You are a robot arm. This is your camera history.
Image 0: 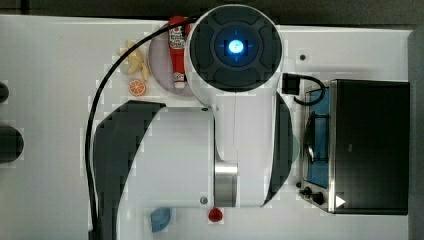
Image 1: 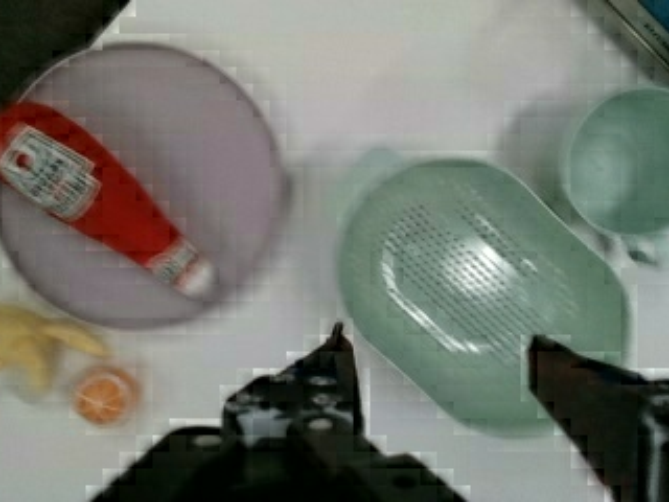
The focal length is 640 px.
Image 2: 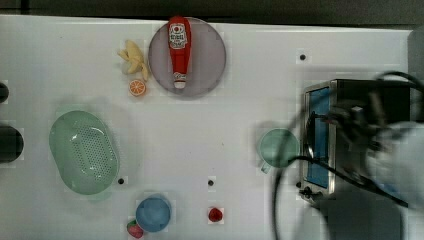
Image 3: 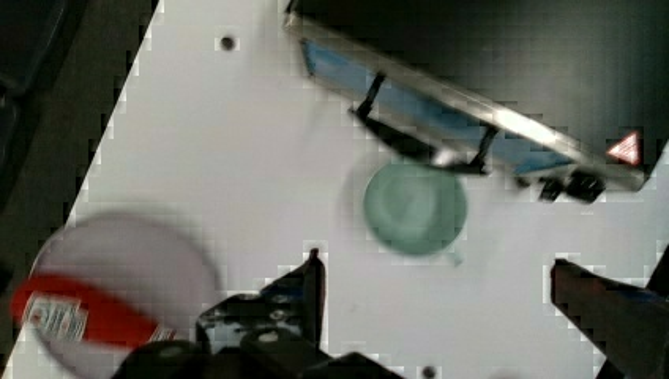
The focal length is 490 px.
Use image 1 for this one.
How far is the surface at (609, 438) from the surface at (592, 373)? ~1.6 cm
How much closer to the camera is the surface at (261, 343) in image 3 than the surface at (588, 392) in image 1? 5.1 cm
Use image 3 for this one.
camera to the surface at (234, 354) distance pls ~10.5 cm
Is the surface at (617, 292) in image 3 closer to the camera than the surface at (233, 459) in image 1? no
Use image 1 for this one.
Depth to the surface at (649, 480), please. ~12.3 cm
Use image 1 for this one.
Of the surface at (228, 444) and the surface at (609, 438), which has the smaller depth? the surface at (228, 444)
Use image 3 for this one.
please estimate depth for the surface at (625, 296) ~13.2 cm
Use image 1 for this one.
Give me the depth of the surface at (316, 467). ~9.7 cm
